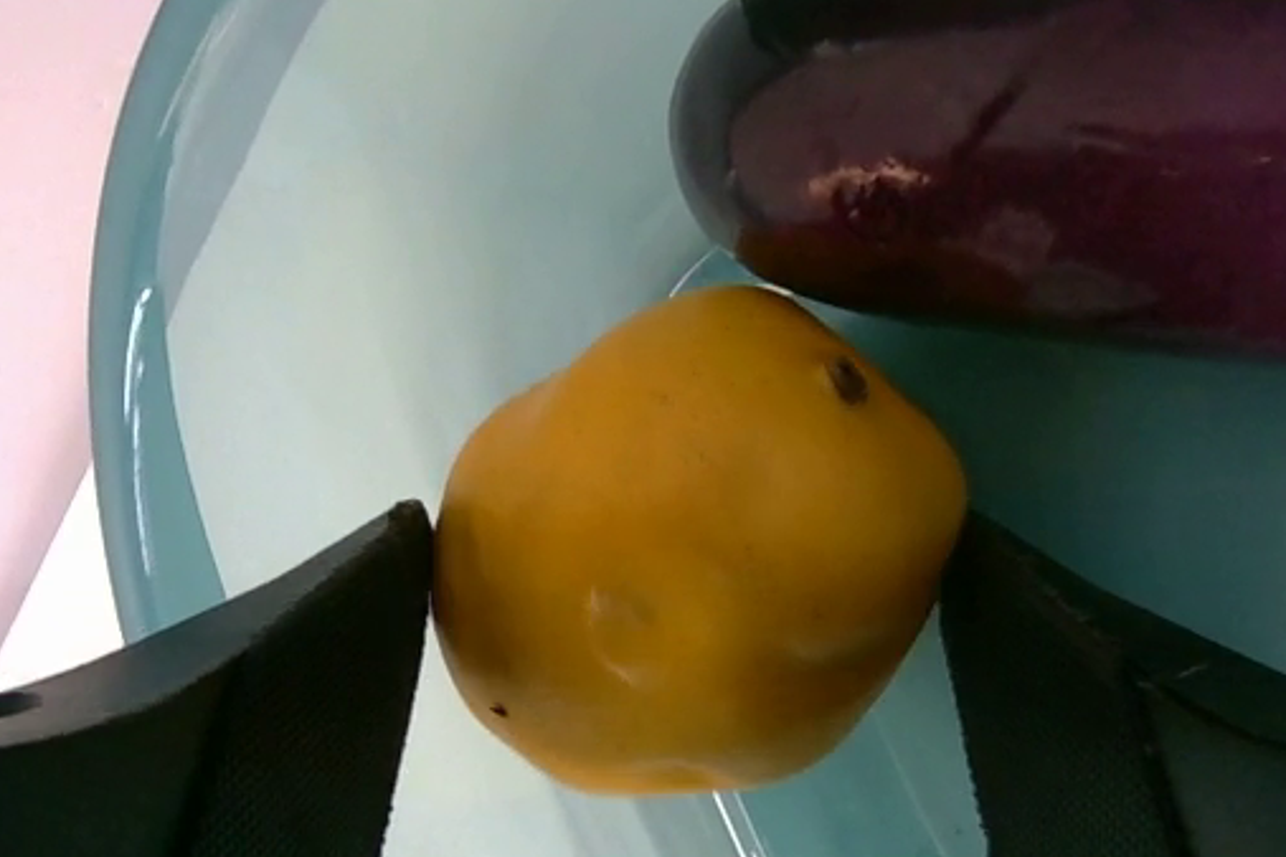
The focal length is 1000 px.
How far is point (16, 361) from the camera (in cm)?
31.7
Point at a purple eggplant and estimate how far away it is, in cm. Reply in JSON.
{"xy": [1188, 128], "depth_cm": 9.0}
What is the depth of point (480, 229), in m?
0.21
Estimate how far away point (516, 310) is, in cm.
20.8
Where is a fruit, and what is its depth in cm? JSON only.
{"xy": [698, 533], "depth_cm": 11.0}
